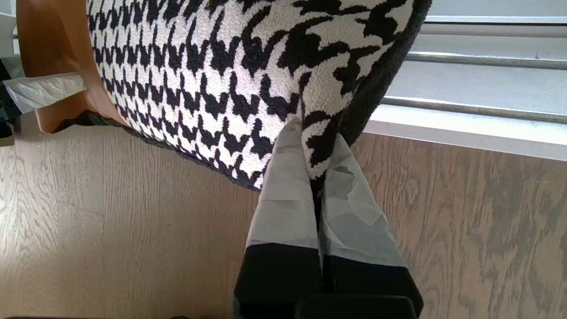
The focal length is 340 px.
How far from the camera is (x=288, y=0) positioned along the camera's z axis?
0.126 m

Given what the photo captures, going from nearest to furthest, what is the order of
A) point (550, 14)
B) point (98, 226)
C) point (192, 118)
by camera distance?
1. point (192, 118)
2. point (550, 14)
3. point (98, 226)

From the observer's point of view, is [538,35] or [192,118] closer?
[192,118]

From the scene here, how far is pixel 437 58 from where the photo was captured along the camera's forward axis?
0.971ft

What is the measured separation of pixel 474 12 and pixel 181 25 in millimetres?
245

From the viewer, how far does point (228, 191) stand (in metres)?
0.451

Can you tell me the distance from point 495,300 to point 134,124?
38.4 centimetres

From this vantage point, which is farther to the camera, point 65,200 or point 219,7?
point 65,200

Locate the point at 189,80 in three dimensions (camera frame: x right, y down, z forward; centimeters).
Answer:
(-5.0, -4.2, 17.4)

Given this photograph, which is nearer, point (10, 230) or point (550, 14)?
point (550, 14)

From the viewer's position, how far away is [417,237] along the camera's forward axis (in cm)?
37.0

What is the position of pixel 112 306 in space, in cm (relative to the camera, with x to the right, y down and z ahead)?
(-30.6, 26.3, 59.5)

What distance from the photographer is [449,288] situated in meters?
0.363

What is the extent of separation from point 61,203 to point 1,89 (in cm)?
41.9

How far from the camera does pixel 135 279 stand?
1.835ft

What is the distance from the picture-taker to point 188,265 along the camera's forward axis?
501mm

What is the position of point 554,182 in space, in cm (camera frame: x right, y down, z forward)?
(25.3, 2.1, 31.5)

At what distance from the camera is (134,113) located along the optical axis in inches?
9.55

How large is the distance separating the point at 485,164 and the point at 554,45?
0.122 meters

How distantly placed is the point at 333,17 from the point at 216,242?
406mm

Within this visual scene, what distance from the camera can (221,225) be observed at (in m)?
0.463

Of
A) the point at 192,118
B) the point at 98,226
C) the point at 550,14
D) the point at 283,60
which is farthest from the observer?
the point at 98,226

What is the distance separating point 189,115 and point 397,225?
28.0cm
